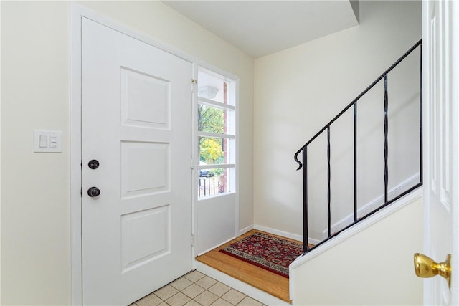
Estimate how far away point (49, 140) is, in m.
1.276
